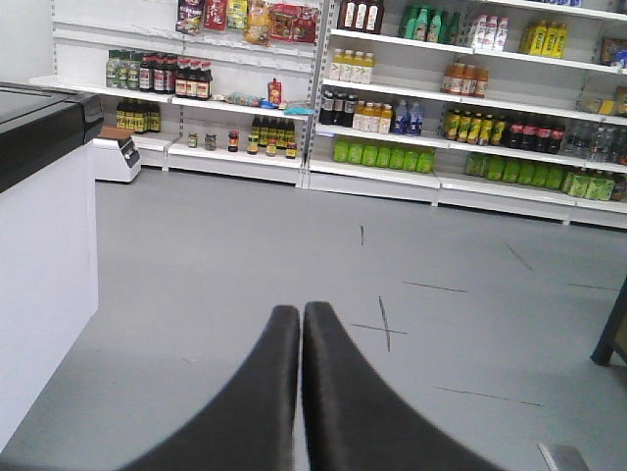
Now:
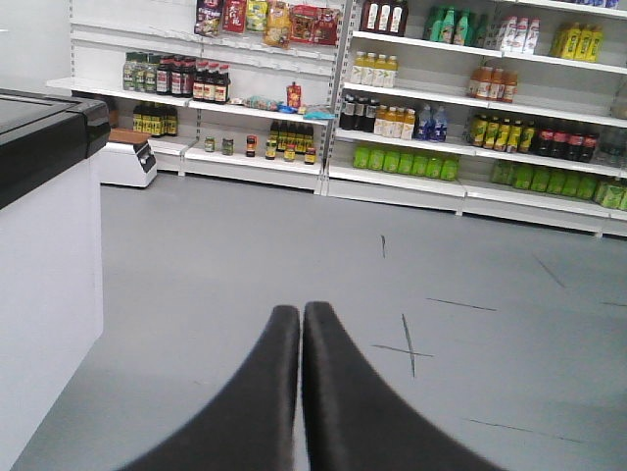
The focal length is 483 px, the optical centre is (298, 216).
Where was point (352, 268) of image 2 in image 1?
[332, 255]
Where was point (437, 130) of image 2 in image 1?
[413, 124]
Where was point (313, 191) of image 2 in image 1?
[294, 185]
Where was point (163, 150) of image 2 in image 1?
[146, 146]
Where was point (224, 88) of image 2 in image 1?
[206, 85]
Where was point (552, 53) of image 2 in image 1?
[520, 50]
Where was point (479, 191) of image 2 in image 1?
[453, 183]
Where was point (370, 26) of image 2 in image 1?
[348, 24]
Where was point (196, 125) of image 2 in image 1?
[179, 121]
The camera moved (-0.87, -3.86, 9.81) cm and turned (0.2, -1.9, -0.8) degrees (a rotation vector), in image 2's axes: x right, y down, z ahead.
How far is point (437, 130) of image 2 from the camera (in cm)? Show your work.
Match in image 1: (413, 124)
Lens distortion: small
With the camera's turn undone = (413, 124) rotated by (-0.2, 1.9, 0.8) degrees = (431, 127)
Parallax in x = 431 - 437 = -6 px, too small to triangulate
Depth by eye ≈ 310.5 cm
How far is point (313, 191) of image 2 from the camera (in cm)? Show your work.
Match in image 1: (294, 185)
Lens distortion: small
With the camera's turn undone = (294, 185) rotated by (-0.2, 1.9, 0.8) degrees = (310, 187)
Parallax in y = 187 - 191 = -4 px, too small to triangulate
Depth by eye ≈ 317.5 cm
